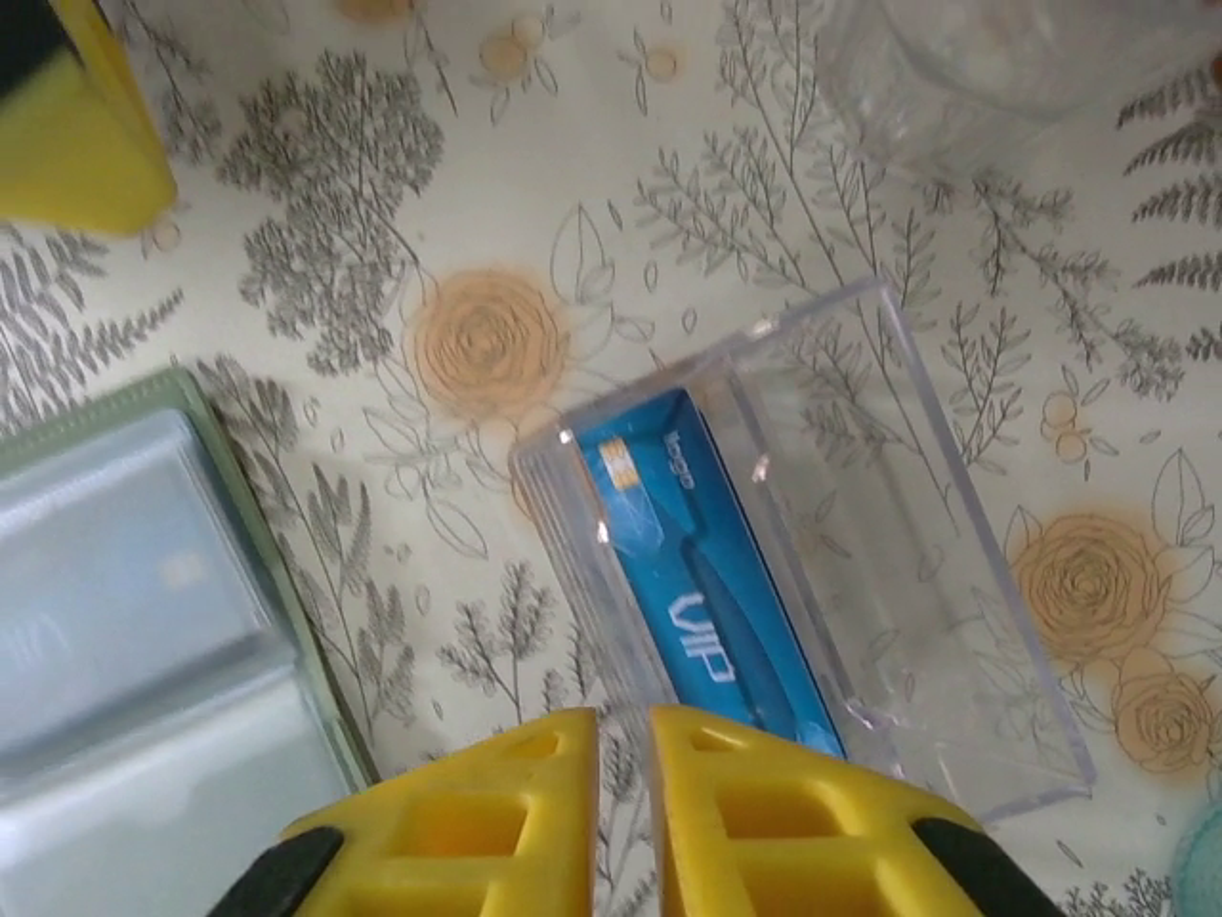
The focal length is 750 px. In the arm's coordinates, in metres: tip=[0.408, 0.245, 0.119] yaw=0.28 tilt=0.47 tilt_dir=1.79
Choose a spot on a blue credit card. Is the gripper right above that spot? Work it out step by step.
Blue credit card: at (684, 545)
Going straight down, the gripper lands at: (609, 604)
Error right in the image ≈ 0.016 m
Error up in the image ≈ 0.018 m
Image right, in the arm's axes = (cos(yaw), sin(yaw)) = (cos(0.28), sin(0.28)) = (0.961, 0.276)
Image up, in the arm's axes = (-sin(yaw), cos(yaw)) = (-0.276, 0.961)
Move = error right × image right + error up × image up = 0.016 × (0.961, 0.276) + 0.018 × (-0.276, 0.961) = (0.010, 0.022) m
Goal = tip + move = (0.408, 0.245) + (0.010, 0.022) = (0.418, 0.267) m
Length of the move = √(0.010² + 0.022²) = 0.024 m
Lined up (within 0.02 m)? 0.024 ≥ 0.02, so no
